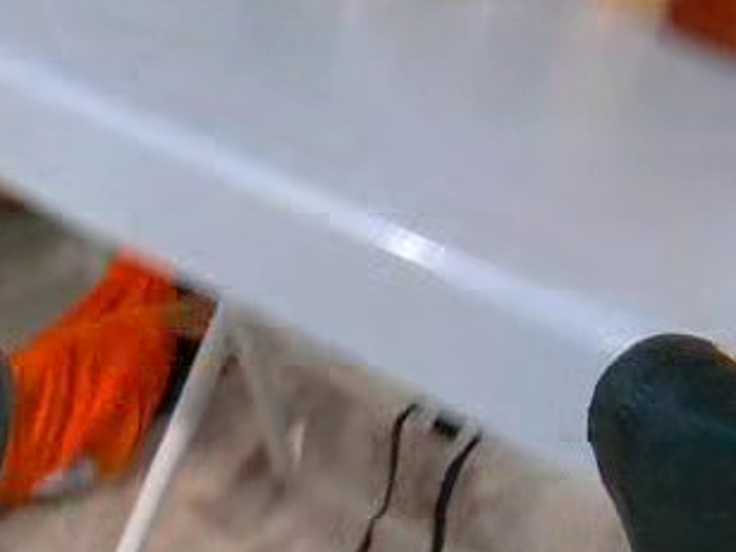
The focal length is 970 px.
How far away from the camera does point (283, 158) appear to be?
0.239 m

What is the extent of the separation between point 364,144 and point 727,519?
0.603 ft

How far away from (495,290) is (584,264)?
0.024 metres

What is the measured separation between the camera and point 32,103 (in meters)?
0.263

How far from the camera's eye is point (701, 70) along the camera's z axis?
372mm

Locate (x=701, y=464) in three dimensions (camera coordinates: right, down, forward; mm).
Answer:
(28, 16, 86)

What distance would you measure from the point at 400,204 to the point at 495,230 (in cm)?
2.2

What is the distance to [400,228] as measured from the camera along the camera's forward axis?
0.221 m

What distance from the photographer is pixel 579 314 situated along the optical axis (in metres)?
0.204

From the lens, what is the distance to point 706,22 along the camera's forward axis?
395 millimetres

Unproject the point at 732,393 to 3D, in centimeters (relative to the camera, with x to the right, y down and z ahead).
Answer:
(3.1, 1.0, 8.9)

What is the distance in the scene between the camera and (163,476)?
0.817 meters

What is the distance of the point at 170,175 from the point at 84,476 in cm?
91.0

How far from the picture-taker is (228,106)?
0.260 metres

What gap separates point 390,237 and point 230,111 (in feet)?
0.217

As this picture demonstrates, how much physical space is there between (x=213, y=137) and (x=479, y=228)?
0.069m

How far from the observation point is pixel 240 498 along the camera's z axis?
1.110m

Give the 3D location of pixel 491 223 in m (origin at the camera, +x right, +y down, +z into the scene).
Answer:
(0.028, -0.012, 0.231)
